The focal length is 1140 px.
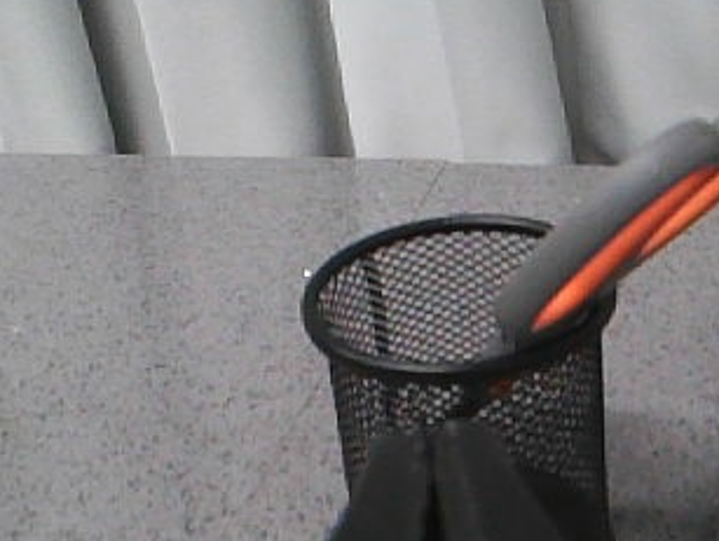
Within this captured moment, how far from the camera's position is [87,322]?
532mm

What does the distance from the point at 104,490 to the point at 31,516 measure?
25 mm

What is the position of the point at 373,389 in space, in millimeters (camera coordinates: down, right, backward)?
(31, 4, -298)

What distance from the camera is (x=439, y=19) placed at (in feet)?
2.041

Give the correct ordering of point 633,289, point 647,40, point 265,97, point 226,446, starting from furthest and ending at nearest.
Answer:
point 265,97
point 647,40
point 633,289
point 226,446

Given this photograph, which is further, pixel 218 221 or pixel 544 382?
pixel 218 221

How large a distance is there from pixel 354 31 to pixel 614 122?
161 millimetres

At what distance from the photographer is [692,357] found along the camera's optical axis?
1.467 ft

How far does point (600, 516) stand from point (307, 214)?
303 millimetres

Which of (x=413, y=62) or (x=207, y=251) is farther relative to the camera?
(x=413, y=62)

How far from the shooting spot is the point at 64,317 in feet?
1.767

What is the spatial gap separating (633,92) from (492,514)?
0.584 meters

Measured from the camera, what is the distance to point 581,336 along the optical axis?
29.2 centimetres

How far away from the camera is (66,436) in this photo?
1.489 feet

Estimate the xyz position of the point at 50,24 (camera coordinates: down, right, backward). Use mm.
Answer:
(-149, -186, -700)

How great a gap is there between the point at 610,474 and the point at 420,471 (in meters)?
0.304

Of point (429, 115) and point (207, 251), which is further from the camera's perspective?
point (429, 115)

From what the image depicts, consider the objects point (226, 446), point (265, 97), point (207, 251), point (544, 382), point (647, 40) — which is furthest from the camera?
point (265, 97)

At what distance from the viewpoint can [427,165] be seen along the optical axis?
0.647 m

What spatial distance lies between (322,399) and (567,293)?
0.695 ft

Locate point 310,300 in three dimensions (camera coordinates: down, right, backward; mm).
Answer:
(9, -14, -328)

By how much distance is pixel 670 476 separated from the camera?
387 millimetres

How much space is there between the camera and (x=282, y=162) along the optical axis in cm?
67.2
